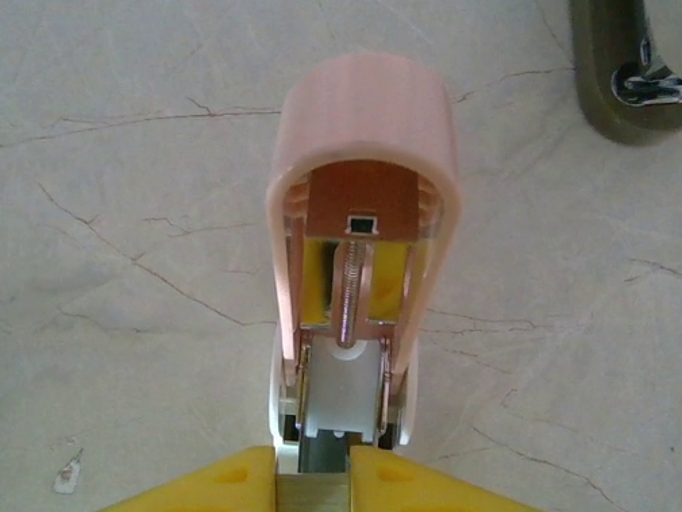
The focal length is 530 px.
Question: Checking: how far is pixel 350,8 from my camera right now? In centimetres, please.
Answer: 13cm.

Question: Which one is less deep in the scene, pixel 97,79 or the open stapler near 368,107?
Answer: The open stapler near 368,107.

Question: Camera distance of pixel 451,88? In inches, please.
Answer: 5in.

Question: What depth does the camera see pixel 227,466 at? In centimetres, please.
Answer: 8cm.

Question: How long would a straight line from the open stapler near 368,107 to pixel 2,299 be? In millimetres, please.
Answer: 110mm.

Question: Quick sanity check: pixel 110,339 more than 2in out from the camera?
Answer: Yes.

